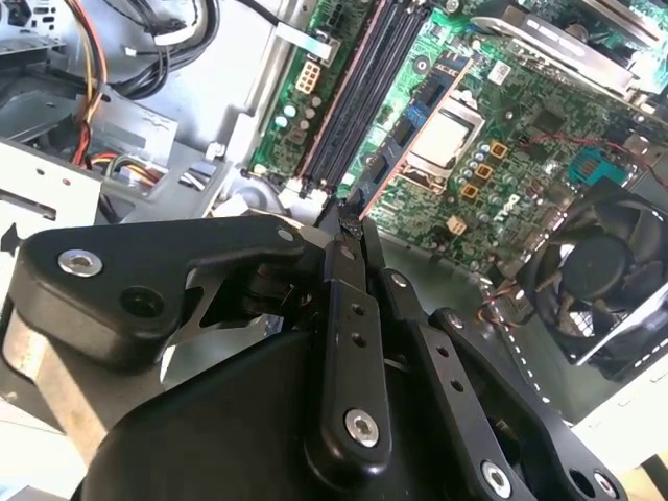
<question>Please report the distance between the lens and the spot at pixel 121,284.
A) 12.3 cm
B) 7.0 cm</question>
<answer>B)</answer>
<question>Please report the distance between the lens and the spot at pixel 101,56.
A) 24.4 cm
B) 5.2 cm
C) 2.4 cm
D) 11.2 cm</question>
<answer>A)</answer>
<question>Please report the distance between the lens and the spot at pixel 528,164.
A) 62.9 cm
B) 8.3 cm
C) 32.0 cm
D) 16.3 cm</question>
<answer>C)</answer>
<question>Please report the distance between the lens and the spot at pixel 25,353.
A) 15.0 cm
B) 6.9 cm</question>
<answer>B)</answer>
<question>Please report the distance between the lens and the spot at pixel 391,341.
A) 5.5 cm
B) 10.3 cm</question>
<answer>B)</answer>
